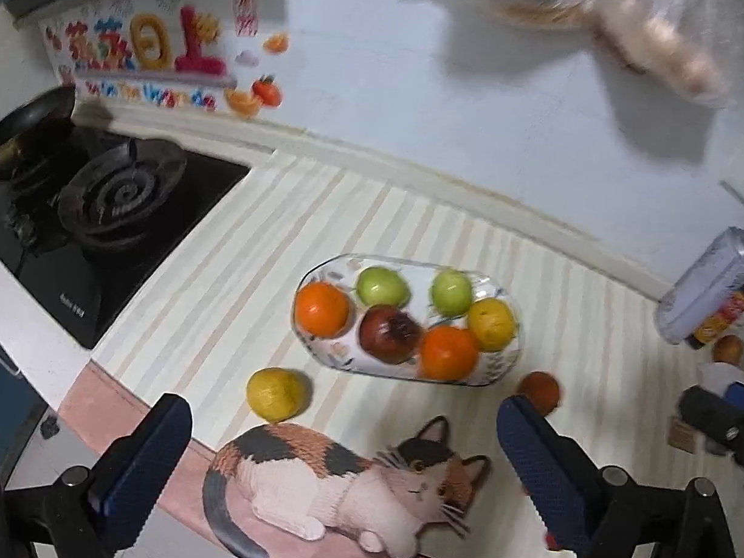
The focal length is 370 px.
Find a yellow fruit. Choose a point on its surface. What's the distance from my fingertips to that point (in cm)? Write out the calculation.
Where the fingertips would meet: pixel (341, 384), depth ≈ 13.1 cm
Yellow fruit: pixel (276, 392), depth ≈ 34.5 cm
Ahead = object depth - fingertip depth = 34.5 - 13.1 = 21.4 cm
Right of the fingertips ≈ -6.3 cm
Down from the fingertips ≈ 6.7 cm
Distance = sqrt(ahead^2 + right^2 + down^2) = sqrt(21.4^2 + (-6.3)^2 + 6.7^2) = 23.3 cm
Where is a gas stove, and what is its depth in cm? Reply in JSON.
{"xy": [109, 214], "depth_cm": 51.2}
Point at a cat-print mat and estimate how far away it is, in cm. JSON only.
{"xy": [340, 481], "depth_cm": 34.4}
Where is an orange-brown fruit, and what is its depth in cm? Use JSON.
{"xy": [540, 391], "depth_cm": 35.4}
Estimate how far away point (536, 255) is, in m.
0.521
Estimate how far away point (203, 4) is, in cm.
44.9
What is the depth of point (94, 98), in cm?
74.7
